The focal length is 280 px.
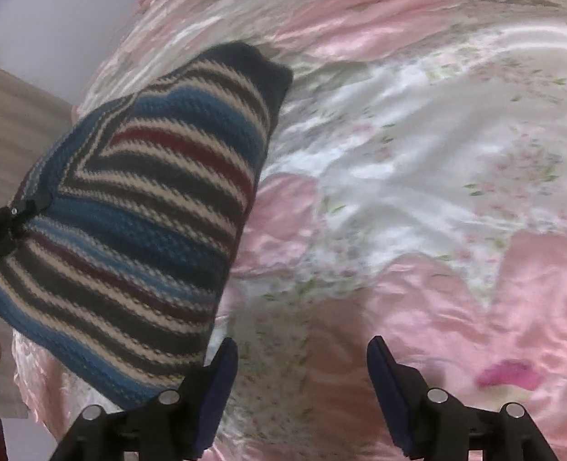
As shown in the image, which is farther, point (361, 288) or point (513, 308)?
point (361, 288)

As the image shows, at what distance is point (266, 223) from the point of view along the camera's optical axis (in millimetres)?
210

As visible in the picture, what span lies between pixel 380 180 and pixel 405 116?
0.176ft

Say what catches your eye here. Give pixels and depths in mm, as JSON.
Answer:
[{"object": "bed", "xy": [530, 279], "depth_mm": 97}]

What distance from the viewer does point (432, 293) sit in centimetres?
12.6

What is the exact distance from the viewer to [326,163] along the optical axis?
19.7 cm

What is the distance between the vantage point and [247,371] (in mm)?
158

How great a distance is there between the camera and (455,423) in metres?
0.051

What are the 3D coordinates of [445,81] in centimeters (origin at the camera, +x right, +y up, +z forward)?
(11.1, 11.2, 15.7)

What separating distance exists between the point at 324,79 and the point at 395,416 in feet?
0.801

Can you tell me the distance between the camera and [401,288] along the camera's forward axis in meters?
0.136

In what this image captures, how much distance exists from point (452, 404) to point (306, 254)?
0.430 feet

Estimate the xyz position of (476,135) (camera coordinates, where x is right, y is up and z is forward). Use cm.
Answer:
(11.6, 6.4, 13.7)

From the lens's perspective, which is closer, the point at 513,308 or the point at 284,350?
the point at 513,308

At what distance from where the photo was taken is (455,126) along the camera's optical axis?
0.146 meters

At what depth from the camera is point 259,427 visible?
0.464 ft

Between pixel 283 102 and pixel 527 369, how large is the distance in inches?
10.58
